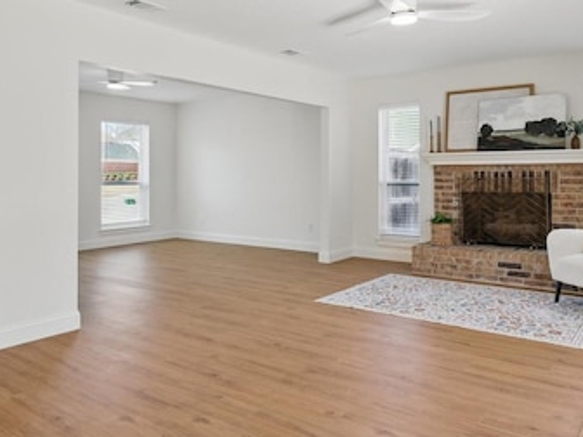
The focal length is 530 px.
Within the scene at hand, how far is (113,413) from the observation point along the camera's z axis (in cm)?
280

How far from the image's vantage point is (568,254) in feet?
15.7

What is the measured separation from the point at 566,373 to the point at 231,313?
2651mm

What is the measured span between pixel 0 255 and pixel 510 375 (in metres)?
3.45

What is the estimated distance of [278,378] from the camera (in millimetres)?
3215

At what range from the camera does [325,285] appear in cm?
577

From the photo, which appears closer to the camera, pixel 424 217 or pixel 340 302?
pixel 340 302

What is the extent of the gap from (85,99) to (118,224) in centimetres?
213

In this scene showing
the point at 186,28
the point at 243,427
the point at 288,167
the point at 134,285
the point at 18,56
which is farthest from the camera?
the point at 288,167

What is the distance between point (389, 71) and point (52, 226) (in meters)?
4.57

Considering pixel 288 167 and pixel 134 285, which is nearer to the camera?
pixel 134 285

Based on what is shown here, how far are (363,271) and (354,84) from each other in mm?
2727

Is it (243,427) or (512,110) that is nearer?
(243,427)

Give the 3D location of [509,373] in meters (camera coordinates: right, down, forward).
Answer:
(1.32, 0.93, 3.21)

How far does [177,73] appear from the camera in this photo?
4863 mm

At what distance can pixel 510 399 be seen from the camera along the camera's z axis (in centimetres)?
286

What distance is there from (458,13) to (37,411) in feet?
11.9

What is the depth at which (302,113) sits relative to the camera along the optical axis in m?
8.23

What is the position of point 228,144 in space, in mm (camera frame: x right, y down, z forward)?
(-1095, -1308, 9217)

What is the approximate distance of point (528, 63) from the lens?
5929 millimetres

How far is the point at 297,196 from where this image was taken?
8363 millimetres

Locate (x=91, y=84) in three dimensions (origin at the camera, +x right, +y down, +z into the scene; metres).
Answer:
(-2.89, -1.97, 7.67)

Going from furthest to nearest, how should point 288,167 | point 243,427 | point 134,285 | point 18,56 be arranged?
point 288,167 → point 134,285 → point 18,56 → point 243,427
